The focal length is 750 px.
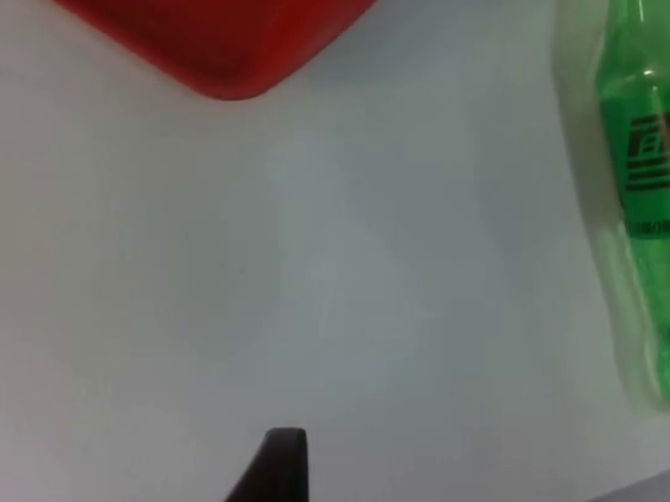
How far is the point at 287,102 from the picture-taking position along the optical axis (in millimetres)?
302

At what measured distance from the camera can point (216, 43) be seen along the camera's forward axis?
291 mm

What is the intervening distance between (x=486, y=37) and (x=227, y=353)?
17.3 cm

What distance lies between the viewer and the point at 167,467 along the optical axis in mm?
292

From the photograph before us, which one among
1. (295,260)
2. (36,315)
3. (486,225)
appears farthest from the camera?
(486,225)

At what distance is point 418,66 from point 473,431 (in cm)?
16.0

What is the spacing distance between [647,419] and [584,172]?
12.2cm

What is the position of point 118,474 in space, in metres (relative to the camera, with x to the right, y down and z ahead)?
(-0.083, 0.086, 0.287)

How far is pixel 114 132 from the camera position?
0.283 meters

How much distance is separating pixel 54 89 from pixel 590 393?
0.865ft

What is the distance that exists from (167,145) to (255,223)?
0.148 ft

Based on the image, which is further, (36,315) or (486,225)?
(486,225)

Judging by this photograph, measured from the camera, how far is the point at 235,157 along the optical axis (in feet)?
0.974

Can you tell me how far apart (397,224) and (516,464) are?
12.3cm

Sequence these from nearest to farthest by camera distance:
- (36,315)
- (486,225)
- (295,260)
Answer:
(36,315), (295,260), (486,225)

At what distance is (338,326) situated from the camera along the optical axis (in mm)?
312

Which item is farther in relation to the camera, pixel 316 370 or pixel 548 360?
pixel 548 360

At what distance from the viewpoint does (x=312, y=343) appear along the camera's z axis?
30.9 centimetres

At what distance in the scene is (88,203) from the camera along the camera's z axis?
281 millimetres

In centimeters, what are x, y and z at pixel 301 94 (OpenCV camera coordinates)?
(-1.3, -6.3, 30.4)

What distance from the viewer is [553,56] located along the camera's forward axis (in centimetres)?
33.7

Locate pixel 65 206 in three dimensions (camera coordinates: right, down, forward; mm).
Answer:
(-99, -16, 279)

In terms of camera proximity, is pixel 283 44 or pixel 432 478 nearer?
pixel 283 44
